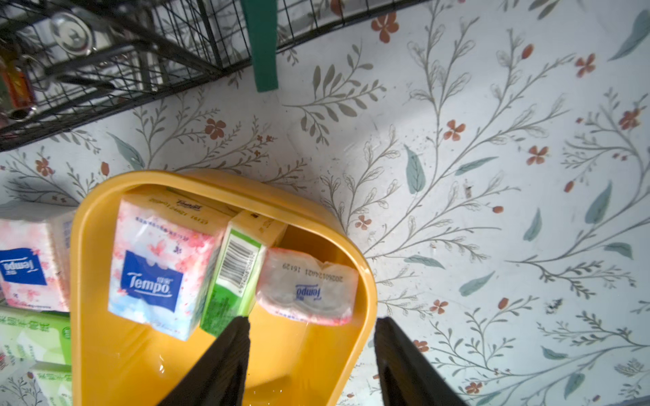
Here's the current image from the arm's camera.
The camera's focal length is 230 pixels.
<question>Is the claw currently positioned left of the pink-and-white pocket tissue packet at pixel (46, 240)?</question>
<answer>no</answer>
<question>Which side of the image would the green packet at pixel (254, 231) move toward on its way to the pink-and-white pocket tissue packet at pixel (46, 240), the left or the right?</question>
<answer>left</answer>
